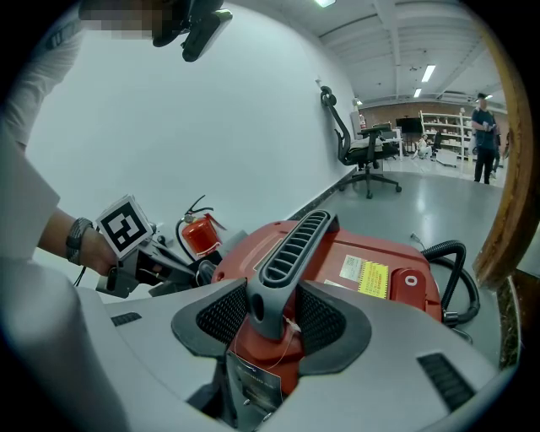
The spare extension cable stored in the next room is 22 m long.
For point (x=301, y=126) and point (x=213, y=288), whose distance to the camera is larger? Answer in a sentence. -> I think point (x=301, y=126).
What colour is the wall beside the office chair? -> The wall is white.
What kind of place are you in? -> An indoor office or workshop space
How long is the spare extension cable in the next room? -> 22 m
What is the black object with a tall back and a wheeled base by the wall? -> It is an office chair.
